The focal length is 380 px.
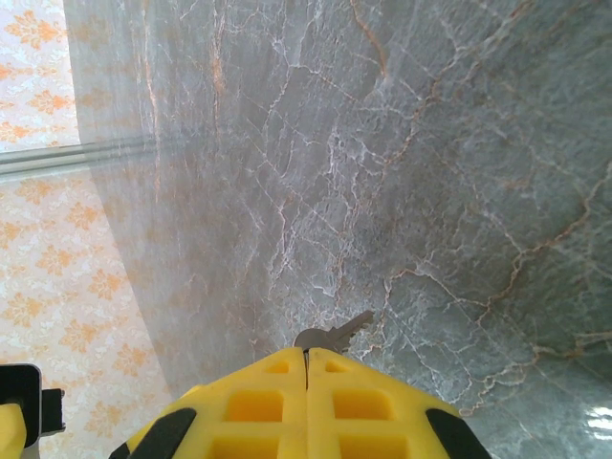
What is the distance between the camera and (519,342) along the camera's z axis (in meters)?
0.09

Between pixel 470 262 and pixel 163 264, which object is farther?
pixel 163 264

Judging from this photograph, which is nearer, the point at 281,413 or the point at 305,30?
the point at 281,413

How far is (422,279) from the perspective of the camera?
0.341 ft

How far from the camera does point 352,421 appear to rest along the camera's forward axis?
0.06 meters

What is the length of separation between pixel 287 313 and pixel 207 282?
10.9cm

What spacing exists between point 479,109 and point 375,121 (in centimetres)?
3.0

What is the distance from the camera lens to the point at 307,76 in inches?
4.76

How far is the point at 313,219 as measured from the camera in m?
0.14

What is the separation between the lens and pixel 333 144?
0.393 ft

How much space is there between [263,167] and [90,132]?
20.17 inches

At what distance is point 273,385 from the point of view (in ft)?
0.24

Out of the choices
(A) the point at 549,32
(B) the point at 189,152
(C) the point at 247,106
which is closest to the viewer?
(A) the point at 549,32

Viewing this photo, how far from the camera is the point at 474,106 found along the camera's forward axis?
79 millimetres

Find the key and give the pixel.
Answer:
[337, 335]

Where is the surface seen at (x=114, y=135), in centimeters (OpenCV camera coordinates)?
(-21.3, -9.9, 40.5)

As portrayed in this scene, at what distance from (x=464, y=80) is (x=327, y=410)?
0.07 meters

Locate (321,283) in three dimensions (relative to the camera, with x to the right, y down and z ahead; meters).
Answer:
(0.005, 0.022, 0.146)
